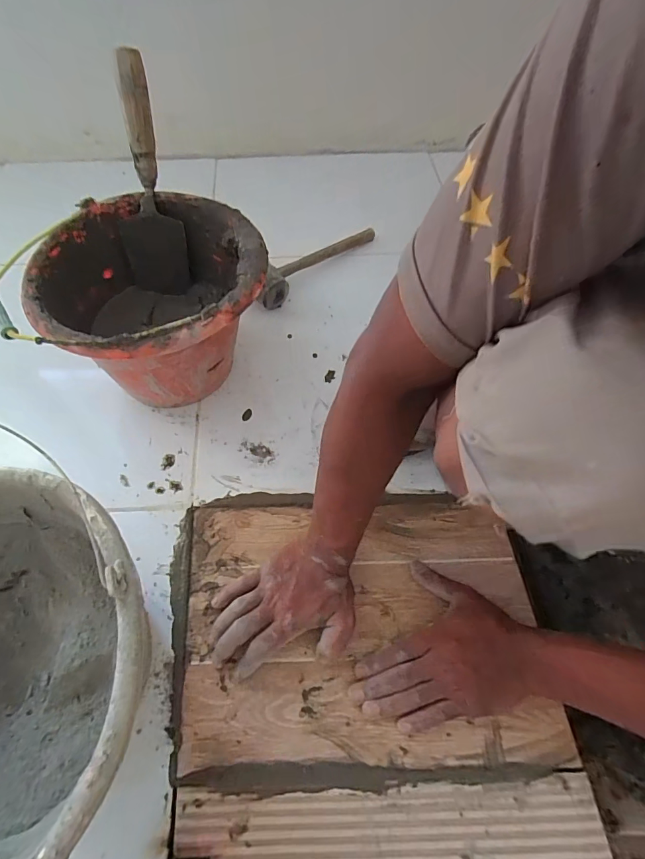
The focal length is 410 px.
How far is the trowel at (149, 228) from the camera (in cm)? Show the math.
Edges: (116, 48), (177, 294)
Actual size ≈ 33.9 cm
Size in pixels = √((177 - 116)² + (294 - 48)²) = 253 px
Distance = focal length × actual size / size in pixels = 410 × 33.9 / 253 = 54.9 cm
